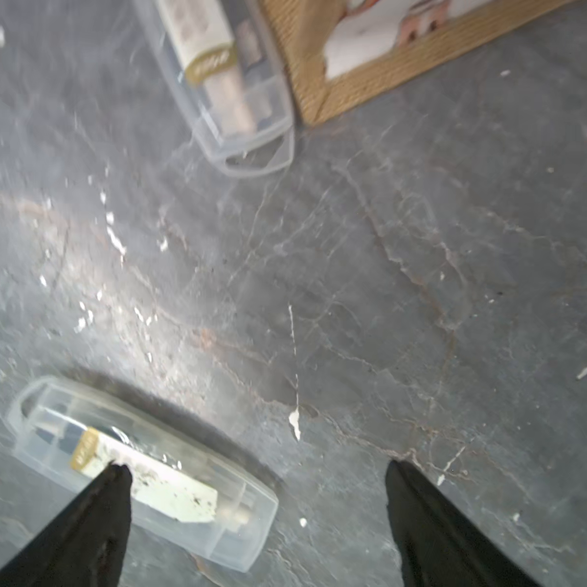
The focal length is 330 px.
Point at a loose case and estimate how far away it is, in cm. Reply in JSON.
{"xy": [144, 473], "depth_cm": 15.8}
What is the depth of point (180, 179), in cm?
15.6
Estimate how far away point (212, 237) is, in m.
0.160
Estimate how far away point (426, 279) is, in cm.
16.2
